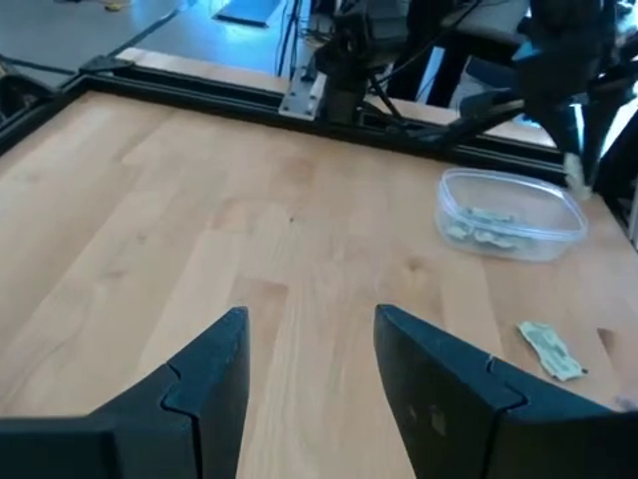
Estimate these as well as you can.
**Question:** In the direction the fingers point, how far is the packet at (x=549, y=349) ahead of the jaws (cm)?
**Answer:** Approx. 22.7 centimeters.

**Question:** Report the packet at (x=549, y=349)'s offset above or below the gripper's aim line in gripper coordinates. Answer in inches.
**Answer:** Move 6.3 inches down.

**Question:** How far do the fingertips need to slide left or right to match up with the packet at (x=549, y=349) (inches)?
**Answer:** About 9.3 inches to the right, I think.

